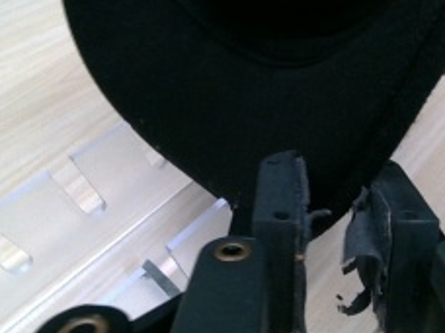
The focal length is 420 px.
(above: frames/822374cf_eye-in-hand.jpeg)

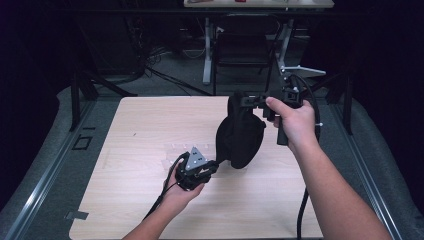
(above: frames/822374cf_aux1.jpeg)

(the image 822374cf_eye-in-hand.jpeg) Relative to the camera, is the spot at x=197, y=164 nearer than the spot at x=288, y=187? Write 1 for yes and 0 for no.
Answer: 0
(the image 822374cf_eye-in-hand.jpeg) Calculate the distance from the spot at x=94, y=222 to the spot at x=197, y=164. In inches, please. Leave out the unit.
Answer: 3.1
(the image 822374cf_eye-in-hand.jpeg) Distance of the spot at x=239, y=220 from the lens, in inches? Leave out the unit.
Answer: 3.5
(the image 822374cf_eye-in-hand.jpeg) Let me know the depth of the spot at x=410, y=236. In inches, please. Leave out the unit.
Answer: 2.9
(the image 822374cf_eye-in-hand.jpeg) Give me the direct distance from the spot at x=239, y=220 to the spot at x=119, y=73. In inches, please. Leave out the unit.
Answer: 4.2
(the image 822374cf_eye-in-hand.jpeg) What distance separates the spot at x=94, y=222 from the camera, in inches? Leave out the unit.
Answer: 8.5
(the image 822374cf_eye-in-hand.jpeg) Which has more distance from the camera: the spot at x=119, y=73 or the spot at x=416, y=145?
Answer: spot at x=416, y=145
